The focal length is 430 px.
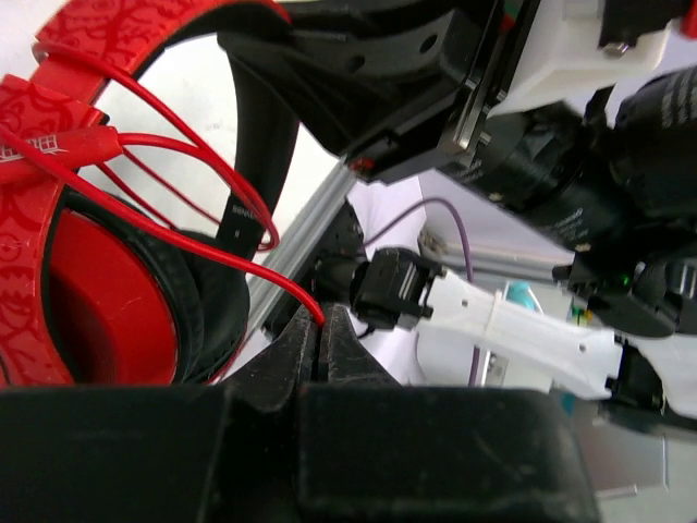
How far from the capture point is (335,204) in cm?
54.7

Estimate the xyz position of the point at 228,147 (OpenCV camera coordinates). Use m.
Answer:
(-0.101, -0.106, 0.385)

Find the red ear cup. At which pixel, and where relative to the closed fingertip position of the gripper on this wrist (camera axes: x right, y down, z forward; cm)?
(104, 311), offset (-6.5, -0.3, -2.3)

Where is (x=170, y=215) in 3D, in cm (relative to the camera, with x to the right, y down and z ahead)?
(-13.8, -4.1, 34.6)

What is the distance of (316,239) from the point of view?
51.8cm

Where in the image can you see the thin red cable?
[284, 284]

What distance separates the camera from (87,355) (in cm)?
13.2

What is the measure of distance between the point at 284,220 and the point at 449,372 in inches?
21.22

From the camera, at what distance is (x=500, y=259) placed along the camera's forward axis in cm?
76.5

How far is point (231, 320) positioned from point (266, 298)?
0.268m

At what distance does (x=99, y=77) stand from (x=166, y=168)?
23.8 centimetres

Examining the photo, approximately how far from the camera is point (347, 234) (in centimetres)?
57.1

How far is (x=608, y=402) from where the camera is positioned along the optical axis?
1.336 ft

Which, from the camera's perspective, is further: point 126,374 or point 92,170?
point 92,170

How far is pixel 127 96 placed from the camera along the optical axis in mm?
300

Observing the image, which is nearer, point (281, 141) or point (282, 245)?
point (281, 141)

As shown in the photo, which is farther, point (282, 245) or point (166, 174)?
point (282, 245)

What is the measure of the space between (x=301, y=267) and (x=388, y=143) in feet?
1.061

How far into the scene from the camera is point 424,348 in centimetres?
87.5
